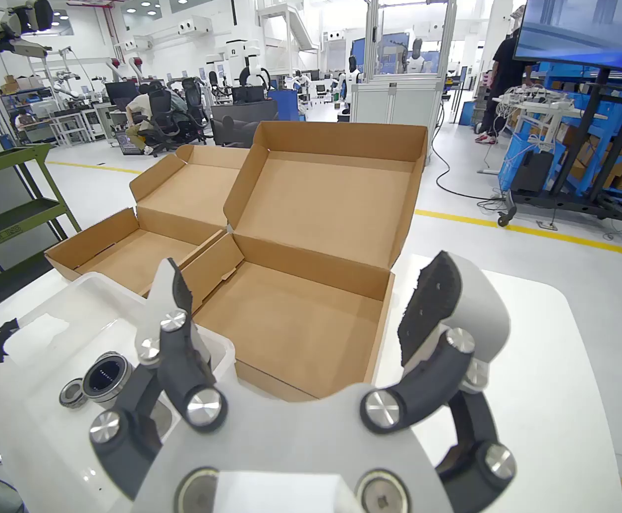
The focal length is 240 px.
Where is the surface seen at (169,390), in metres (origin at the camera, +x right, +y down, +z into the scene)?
(-0.041, 0.039, 0.067)

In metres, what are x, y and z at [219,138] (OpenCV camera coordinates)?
(-1.507, -1.911, 3.686)

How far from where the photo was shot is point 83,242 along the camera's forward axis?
499mm

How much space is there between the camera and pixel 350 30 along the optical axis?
14.938 feet

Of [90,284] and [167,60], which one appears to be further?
[167,60]

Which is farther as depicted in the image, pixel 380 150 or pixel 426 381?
pixel 380 150

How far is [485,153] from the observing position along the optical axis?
10.084 feet

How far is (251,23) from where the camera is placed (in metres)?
4.487

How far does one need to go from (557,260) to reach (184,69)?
723.1cm

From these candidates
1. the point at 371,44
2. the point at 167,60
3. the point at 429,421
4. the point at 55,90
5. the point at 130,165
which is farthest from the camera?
the point at 167,60

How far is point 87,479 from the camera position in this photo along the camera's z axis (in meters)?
0.229

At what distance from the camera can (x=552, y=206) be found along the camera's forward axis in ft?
5.719

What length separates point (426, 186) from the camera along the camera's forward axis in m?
2.338

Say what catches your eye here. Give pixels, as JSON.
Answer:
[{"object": "large screen", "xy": [575, 24]}, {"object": "green cart", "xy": [25, 212]}]

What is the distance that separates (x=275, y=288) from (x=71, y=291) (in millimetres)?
309

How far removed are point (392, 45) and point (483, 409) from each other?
11.863 feet

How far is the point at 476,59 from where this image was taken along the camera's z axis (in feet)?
13.259

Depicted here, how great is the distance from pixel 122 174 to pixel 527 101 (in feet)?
13.970
